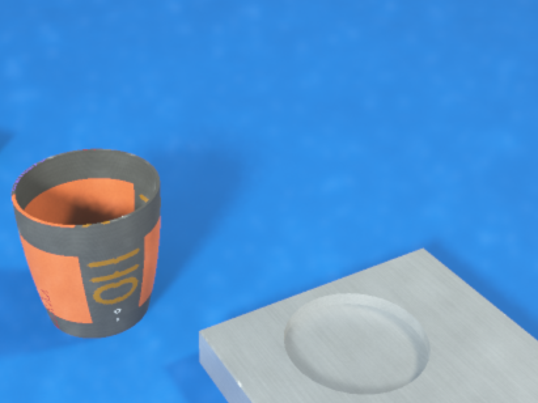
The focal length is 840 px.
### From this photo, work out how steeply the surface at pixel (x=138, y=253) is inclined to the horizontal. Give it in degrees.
85°.

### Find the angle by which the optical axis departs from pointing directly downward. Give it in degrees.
57°.

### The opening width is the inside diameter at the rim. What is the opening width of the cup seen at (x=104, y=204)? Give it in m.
0.045 meters.

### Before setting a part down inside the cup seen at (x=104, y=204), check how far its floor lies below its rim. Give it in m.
0.041 meters.

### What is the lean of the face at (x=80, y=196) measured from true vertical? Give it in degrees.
5°.

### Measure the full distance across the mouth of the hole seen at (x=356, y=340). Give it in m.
0.045 meters.

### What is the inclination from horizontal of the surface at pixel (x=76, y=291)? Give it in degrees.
83°.

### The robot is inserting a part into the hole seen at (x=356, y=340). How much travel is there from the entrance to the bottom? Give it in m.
0.004 meters.

